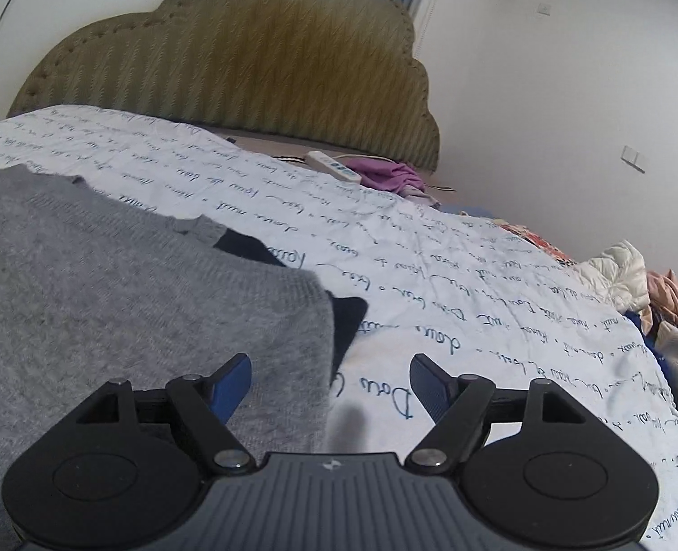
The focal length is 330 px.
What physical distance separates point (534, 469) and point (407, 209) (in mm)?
552

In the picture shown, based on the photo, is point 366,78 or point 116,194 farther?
point 366,78

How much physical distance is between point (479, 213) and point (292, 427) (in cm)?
142.2

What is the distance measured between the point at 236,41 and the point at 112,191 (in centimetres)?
85.1

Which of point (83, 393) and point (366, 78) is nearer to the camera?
point (83, 393)

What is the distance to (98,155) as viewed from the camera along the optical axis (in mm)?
352

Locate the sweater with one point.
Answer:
(124, 286)

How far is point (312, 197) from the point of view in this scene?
47.1 centimetres

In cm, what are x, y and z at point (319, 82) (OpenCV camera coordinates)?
(-7.1, -73.5, 113.6)

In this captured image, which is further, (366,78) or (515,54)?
(515,54)

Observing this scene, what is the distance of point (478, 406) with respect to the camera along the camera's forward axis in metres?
0.076

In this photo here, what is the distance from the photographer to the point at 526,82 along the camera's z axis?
153.5cm

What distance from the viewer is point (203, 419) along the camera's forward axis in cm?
6.8

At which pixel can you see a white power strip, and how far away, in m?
(335, 165), 0.872 m

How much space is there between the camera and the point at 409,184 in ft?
2.964

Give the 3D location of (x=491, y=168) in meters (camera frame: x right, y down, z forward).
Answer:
(0.907, -0.637, 1.783)

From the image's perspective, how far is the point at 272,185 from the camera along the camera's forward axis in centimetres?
45.9

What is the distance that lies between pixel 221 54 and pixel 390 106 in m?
0.885

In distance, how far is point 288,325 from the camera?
0.628 ft
